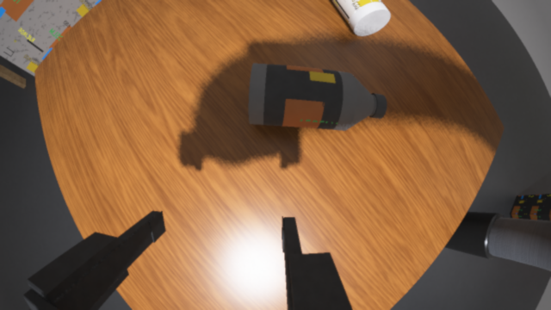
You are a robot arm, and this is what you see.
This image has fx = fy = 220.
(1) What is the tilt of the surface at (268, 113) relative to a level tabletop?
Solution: Approximately 58 degrees.
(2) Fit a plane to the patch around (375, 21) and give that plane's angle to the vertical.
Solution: Approximately 0 degrees.
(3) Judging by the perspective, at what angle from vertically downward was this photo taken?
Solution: Approximately 9 degrees.
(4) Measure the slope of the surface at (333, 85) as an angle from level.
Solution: Approximately 2 degrees.
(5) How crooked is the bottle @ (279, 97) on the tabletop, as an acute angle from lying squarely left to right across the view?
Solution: Approximately 3 degrees.
